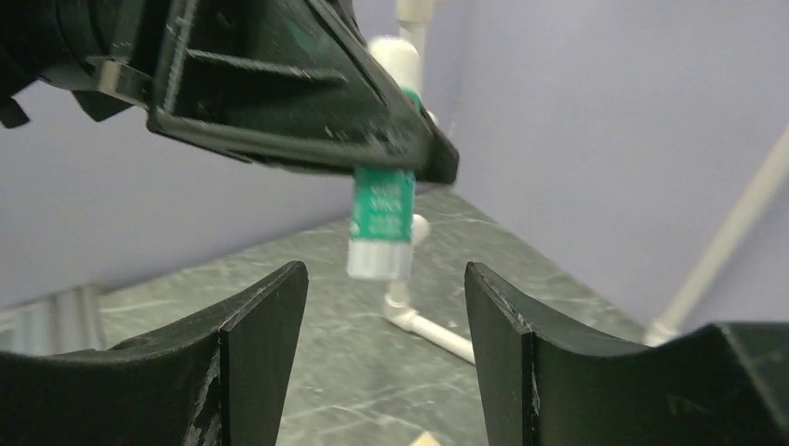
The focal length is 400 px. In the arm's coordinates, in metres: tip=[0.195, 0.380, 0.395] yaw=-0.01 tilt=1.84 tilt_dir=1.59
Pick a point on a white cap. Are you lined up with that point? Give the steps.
White cap: at (393, 51)
Spot straight below the gripper: (386, 271)
Error right in the image ≈ -0.004 m
Error up in the image ≈ 0.021 m
Image right, in the arm's axes = (cos(yaw), sin(yaw)) = (cos(-0.01), sin(-0.01)) = (1.000, -0.010)
Image up, in the arm's axes = (-sin(yaw), cos(yaw)) = (0.010, 1.000)
Move = error right · image right + error up · image up = -0.004 · (1.000, -0.010) + 0.021 · (0.010, 1.000) = (-0.004, 0.021) m
Target = tip + move = (0.195, 0.380) + (-0.004, 0.021) = (0.191, 0.401) m
Length of the move = √((-0.004)² + 0.021²) = 0.021 m
Lined up (within 0.02 m)? 0.021 ≥ 0.02, so no
